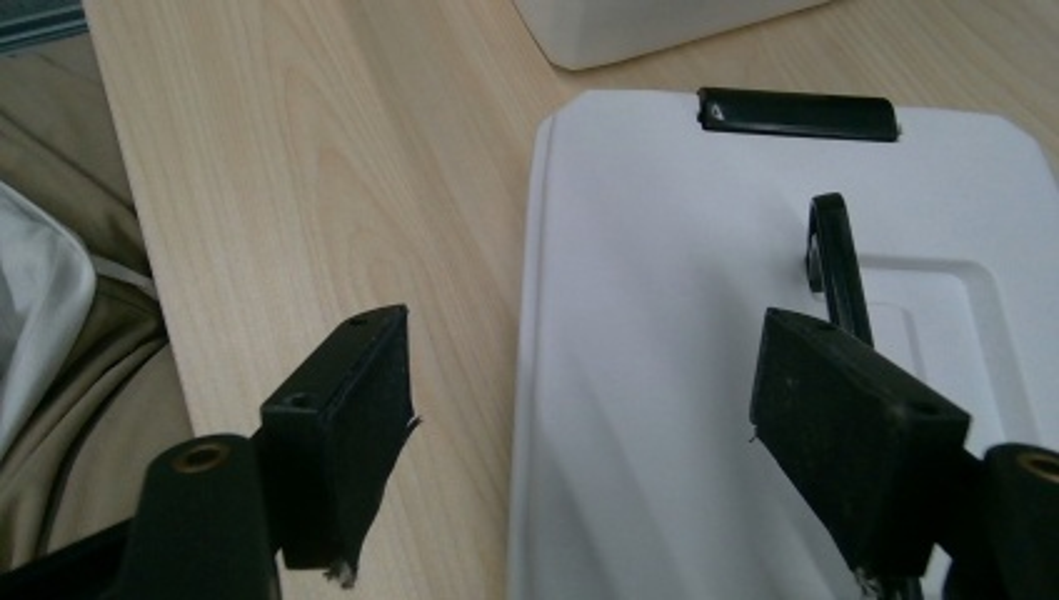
<question>Suppose a person claims the thin black handle is farther from the lens than the black latch. Is that person right or wrong?</question>
<answer>wrong</answer>
<question>If this image loads line by line from the bottom up, which of the black latch or the thin black handle appears on screen first?</question>
<answer>the thin black handle</answer>
<question>Which way should the gripper drift, left or right, to bump into the black latch?</question>
<answer>right</answer>
<question>Reading the image line by line, starting at the top like a page of text, which of the thin black handle or the black latch comes later?</question>
<answer>the thin black handle</answer>
